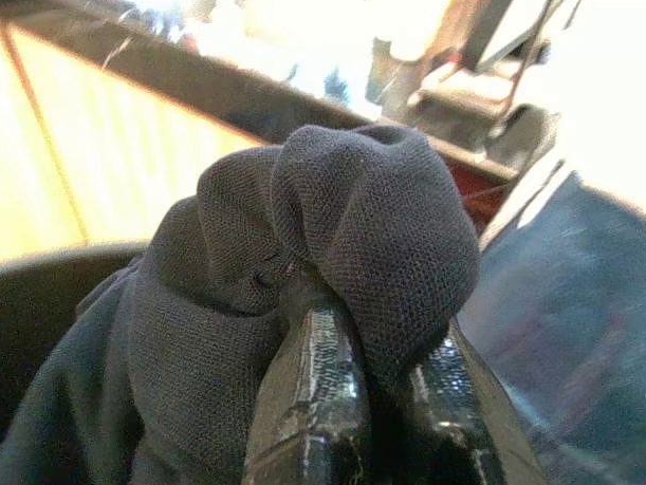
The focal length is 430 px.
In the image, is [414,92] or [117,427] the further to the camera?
[414,92]

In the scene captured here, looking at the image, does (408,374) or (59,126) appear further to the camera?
(59,126)

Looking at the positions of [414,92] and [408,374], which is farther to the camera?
[414,92]

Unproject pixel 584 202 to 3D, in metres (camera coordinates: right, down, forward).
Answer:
(0.193, -0.030, 0.311)

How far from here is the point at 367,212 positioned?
7.2 centimetres

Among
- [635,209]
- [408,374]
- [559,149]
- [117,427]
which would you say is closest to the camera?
[408,374]

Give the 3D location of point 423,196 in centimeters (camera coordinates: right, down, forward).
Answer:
(1.7, -0.8, 7.4)

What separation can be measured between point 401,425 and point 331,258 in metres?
0.029

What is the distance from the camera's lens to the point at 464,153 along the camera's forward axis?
42.9cm

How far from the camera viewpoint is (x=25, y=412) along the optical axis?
5.28 inches

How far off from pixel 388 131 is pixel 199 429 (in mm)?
78

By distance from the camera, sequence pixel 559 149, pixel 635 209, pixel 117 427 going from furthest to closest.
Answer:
pixel 559 149, pixel 635 209, pixel 117 427

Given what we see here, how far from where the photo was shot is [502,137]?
1.418 ft

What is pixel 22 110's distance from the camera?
2.934 feet

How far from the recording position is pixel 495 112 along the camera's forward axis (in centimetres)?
45.3

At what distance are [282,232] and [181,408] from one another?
1.78 inches

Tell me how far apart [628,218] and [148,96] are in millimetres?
673

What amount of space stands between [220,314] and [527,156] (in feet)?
1.268

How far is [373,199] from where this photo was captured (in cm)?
7.3

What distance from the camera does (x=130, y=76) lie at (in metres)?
0.696

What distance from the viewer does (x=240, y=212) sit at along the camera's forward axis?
104mm

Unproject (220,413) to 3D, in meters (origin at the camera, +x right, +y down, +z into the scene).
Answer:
(-0.022, 0.036, 0.089)
